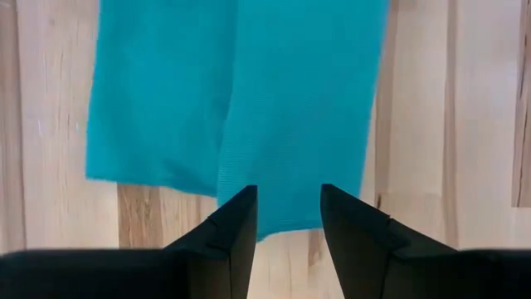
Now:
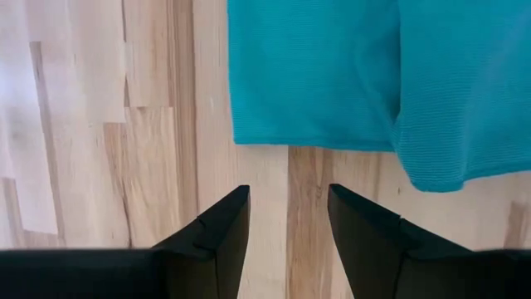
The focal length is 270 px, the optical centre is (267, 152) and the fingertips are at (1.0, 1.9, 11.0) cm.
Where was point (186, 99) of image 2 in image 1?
[11, 124]
